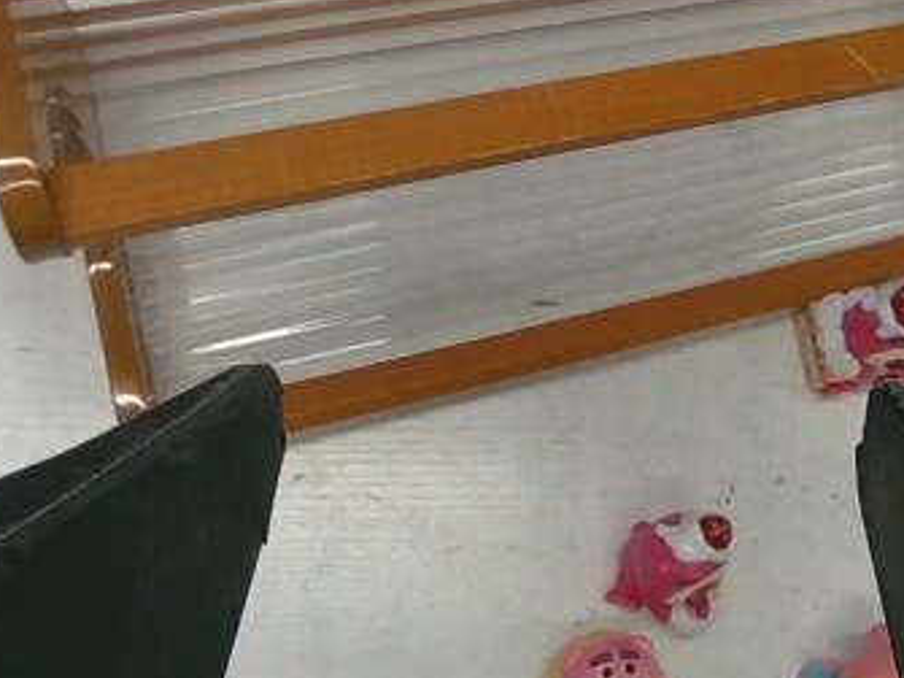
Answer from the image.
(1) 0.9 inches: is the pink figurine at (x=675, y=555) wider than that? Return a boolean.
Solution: True
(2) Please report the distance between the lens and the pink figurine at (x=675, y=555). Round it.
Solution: Around 15 inches.
